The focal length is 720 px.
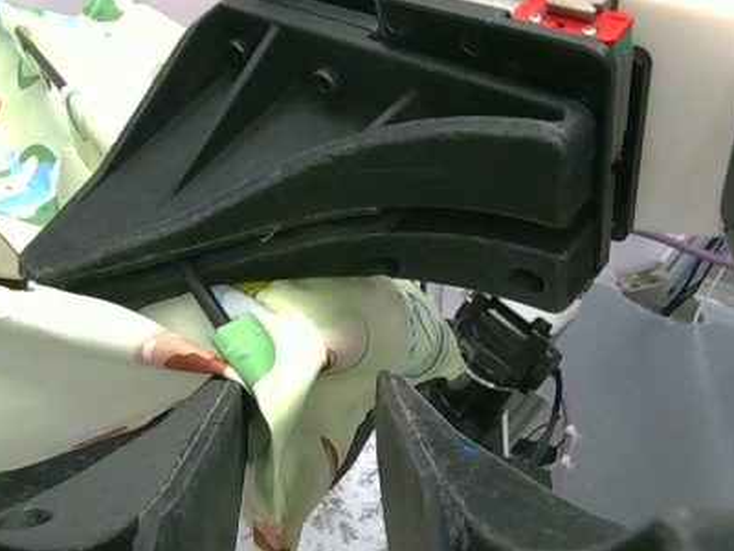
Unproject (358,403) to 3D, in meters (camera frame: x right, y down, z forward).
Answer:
(-0.002, 0.031, 0.176)

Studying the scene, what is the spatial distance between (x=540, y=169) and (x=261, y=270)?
2.57 inches

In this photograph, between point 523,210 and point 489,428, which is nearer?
point 523,210

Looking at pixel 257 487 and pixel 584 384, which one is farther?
pixel 584 384

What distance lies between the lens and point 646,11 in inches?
4.92

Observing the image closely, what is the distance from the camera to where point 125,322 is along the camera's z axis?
0.141 m

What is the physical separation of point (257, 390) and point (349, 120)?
0.200 ft

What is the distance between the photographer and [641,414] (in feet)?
2.443

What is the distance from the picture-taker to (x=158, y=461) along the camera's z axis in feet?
0.296

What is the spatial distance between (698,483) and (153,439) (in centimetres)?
71.4

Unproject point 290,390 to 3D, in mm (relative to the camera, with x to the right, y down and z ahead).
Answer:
(-15, 23, 141)

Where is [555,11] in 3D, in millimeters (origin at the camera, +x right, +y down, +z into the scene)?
(31, -44, 124)

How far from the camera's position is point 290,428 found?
0.459 feet

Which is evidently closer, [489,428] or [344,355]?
[344,355]

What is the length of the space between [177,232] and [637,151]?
0.093m

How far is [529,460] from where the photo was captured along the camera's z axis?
2.118 feet

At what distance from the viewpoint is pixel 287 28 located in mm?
158

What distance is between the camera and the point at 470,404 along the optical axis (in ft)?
2.099

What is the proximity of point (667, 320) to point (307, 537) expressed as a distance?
0.548 metres

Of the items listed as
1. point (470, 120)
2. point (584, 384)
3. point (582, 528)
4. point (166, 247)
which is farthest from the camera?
point (584, 384)

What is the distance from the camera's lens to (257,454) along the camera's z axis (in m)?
0.136

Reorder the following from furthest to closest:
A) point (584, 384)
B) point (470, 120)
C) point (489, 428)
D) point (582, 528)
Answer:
1. point (584, 384)
2. point (489, 428)
3. point (470, 120)
4. point (582, 528)

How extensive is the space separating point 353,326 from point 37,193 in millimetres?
131
